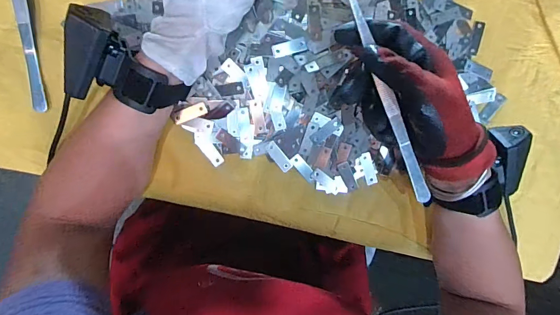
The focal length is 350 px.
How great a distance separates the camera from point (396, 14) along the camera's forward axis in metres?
0.354

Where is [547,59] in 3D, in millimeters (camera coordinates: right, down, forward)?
(289, -106, 380)

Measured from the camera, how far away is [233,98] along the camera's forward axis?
1.143 ft

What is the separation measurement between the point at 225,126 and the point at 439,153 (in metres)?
0.201

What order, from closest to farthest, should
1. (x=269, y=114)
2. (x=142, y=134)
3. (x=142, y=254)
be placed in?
1. (x=142, y=134)
2. (x=269, y=114)
3. (x=142, y=254)

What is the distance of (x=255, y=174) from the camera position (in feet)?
1.208

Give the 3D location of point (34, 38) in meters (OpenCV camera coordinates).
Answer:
(-0.224, -0.109, 0.320)

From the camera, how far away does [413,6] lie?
1.172 feet

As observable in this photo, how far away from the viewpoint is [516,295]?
356mm

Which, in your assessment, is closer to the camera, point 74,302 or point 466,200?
point 74,302

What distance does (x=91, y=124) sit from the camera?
0.995ft

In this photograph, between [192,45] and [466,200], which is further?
[466,200]

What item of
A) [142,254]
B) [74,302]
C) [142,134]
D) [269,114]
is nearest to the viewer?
[74,302]

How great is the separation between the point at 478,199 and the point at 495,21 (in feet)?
0.660

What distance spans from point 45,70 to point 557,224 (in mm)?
572

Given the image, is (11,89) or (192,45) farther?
(11,89)

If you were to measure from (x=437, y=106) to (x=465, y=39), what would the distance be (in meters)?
0.160

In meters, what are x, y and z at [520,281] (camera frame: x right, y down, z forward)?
(0.247, 0.128, 0.360)

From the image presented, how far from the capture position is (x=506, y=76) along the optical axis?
38.6 cm

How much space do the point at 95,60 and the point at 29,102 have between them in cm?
11.2

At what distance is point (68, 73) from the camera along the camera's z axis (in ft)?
0.917

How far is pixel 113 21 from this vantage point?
0.335m

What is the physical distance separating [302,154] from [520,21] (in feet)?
0.887
